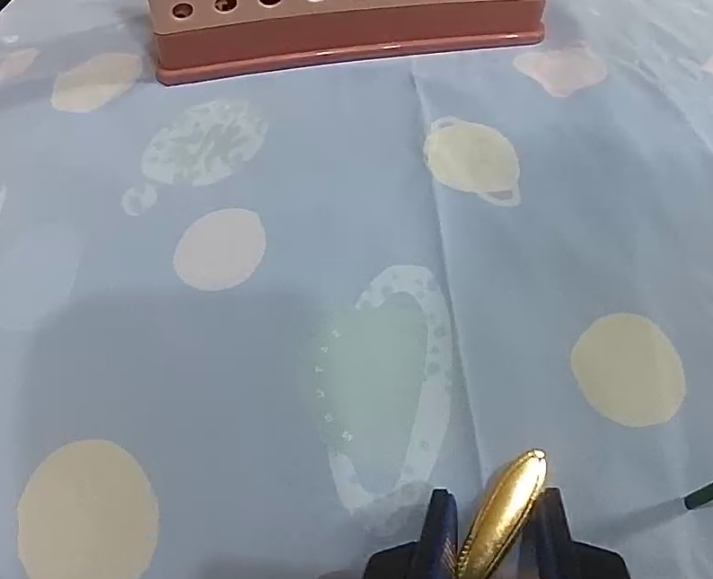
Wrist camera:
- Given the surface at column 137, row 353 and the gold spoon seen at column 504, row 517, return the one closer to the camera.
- the gold spoon seen at column 504, row 517
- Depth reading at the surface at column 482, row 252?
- 6.3 in
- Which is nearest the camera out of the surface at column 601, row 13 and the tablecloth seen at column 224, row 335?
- the tablecloth seen at column 224, row 335
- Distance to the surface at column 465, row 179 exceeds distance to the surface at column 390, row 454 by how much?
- 1.9 in
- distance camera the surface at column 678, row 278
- 6.0 in
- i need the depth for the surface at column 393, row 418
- 5.3 in
